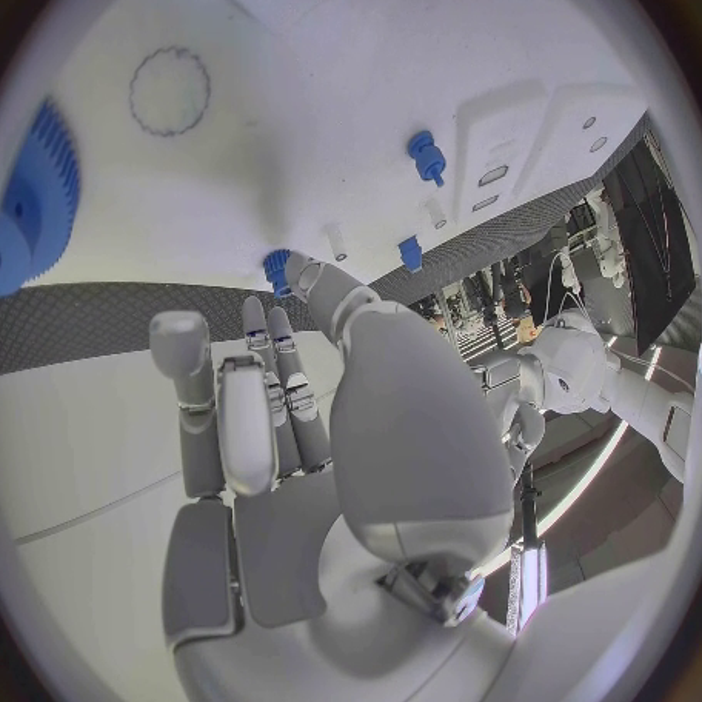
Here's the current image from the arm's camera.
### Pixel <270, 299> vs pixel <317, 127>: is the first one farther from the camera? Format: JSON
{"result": true}

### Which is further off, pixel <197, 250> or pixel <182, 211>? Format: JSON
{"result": "pixel <197, 250>"}

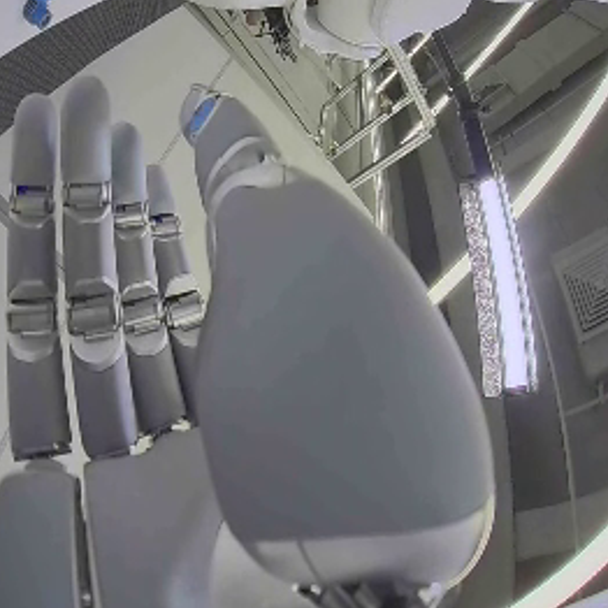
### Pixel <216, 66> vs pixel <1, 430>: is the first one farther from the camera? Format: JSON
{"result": true}

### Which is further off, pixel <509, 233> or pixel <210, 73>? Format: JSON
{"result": "pixel <210, 73>"}

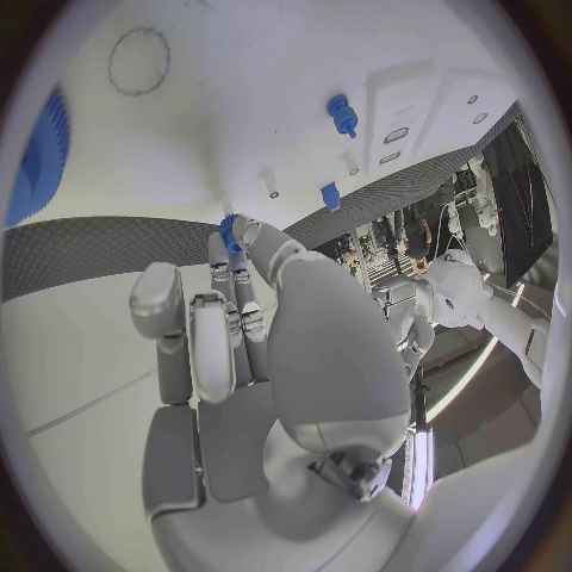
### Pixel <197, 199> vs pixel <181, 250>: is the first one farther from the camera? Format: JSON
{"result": false}

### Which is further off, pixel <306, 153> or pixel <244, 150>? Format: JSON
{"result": "pixel <306, 153>"}

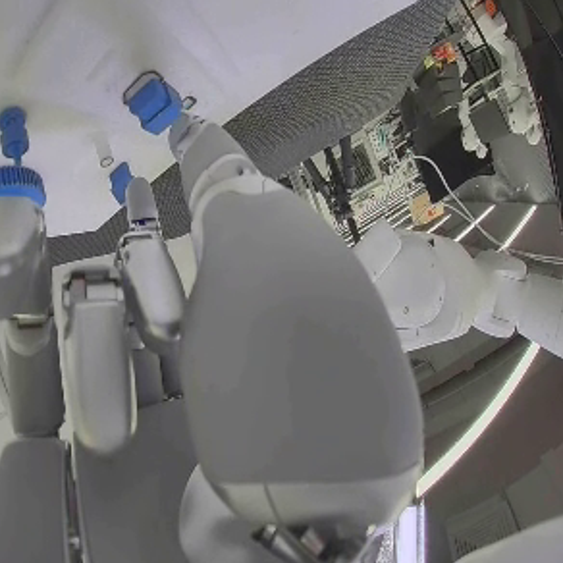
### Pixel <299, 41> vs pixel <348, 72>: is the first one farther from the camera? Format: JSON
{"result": false}

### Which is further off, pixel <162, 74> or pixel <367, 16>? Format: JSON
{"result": "pixel <367, 16>"}

